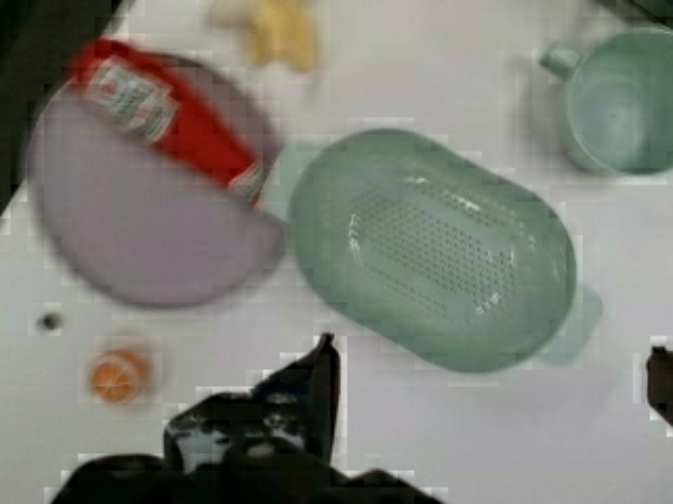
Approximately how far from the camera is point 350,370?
62.8cm

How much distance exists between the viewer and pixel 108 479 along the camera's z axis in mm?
96

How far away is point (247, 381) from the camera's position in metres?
0.629

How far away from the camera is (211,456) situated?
10.7 centimetres

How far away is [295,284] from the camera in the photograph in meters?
0.626

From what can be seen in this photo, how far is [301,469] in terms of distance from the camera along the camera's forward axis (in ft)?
0.321

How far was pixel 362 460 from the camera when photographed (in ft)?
2.061

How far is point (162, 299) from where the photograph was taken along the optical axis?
608 millimetres

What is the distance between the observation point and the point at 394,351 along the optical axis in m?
0.626
